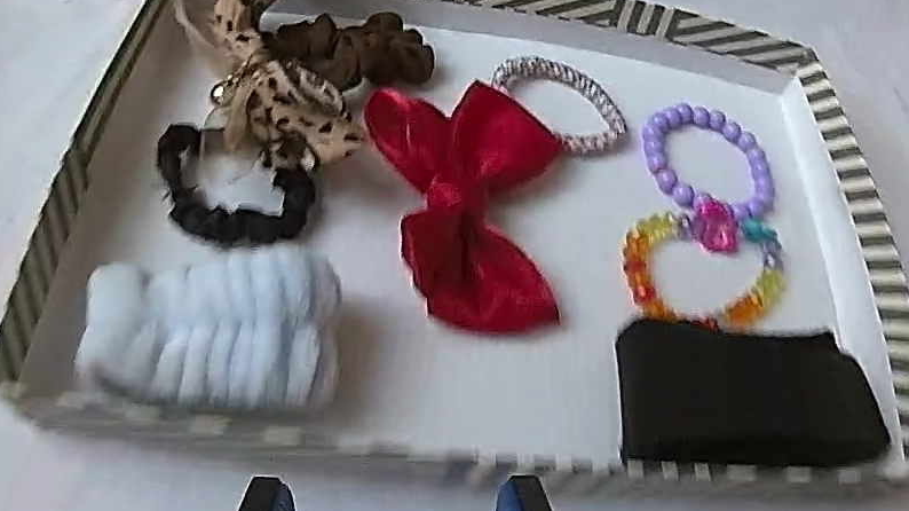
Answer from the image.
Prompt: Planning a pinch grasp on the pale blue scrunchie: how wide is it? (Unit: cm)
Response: 4.9

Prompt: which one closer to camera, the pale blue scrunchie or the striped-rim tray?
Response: pale blue scrunchie

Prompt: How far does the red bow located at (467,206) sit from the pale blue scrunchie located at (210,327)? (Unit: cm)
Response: 10.5

